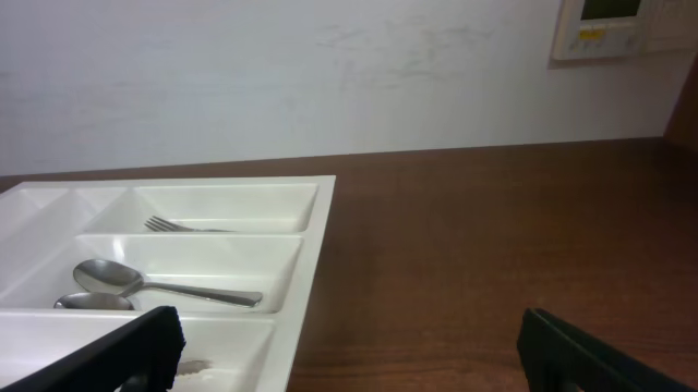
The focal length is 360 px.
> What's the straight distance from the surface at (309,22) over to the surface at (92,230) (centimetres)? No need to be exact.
39 cm
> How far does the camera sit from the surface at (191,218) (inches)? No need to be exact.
18 in
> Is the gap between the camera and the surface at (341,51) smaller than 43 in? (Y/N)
Y
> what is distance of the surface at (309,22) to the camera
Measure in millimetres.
515 mm
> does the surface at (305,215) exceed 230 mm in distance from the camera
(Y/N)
Y
